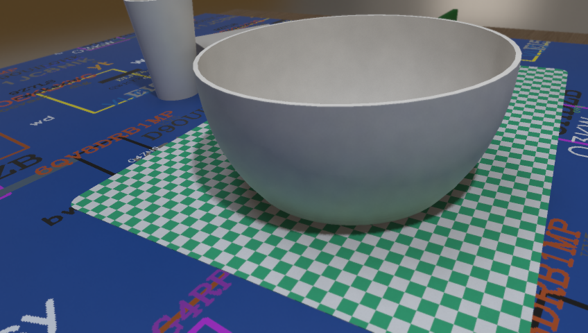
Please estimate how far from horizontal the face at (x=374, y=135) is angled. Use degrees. 85°
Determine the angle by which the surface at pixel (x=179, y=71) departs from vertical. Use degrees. 6°
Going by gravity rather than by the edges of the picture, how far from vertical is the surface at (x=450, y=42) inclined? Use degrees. 4°
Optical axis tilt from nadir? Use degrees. 60°
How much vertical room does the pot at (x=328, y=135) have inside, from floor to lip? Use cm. 8.5 cm
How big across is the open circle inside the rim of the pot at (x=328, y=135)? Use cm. 20.6 cm
